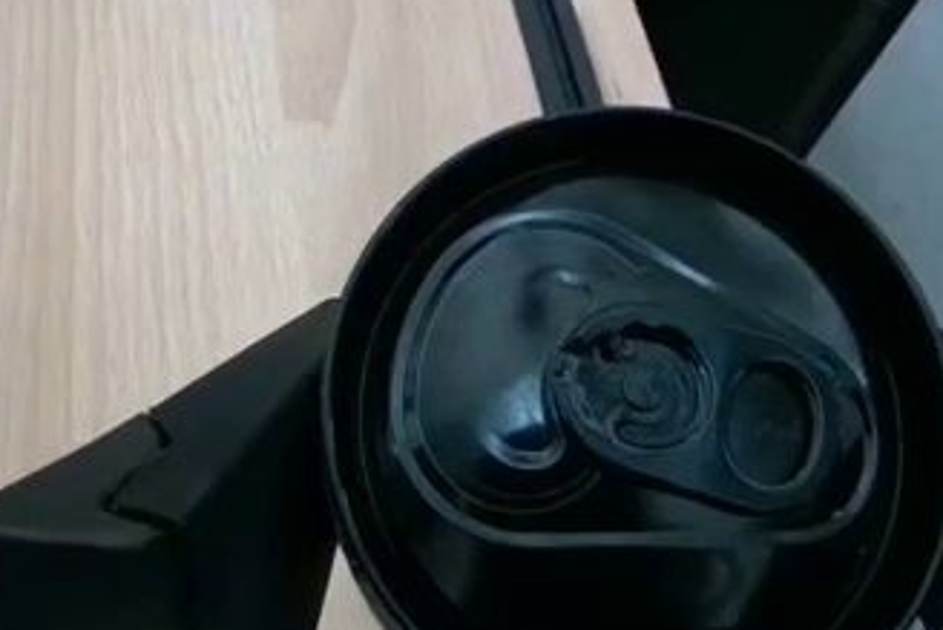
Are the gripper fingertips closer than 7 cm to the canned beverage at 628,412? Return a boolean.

True

